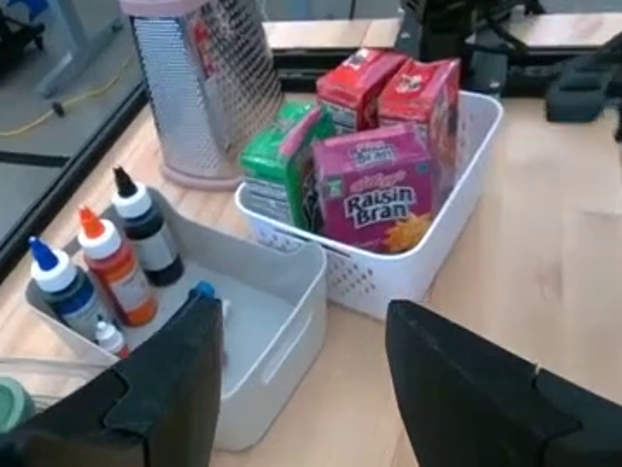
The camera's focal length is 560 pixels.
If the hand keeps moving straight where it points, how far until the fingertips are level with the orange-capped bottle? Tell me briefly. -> 28.2 cm or so.
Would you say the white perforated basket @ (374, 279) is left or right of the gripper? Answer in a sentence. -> That's right.
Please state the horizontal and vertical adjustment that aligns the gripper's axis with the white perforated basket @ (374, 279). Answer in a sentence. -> It's 6.9 cm right and 10.6 cm down.
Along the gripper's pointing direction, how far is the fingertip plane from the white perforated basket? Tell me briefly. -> Close to 25.3 cm.
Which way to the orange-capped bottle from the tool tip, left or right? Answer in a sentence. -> Pretty sure it's left.
